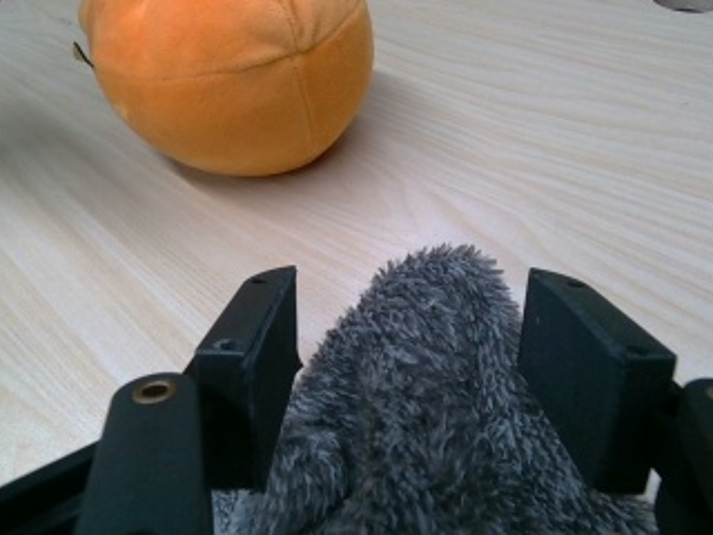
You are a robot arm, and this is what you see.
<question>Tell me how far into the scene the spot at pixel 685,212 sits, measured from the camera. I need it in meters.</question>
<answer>~0.203 m</answer>
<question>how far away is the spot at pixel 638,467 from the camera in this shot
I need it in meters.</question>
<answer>~0.073 m</answer>
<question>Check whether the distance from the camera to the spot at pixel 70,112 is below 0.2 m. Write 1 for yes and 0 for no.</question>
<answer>0</answer>
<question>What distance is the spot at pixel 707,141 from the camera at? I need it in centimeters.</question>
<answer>~22.9 cm</answer>
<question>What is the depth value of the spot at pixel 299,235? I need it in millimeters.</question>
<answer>~222 mm</answer>
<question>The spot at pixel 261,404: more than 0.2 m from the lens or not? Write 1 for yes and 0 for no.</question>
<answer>0</answer>
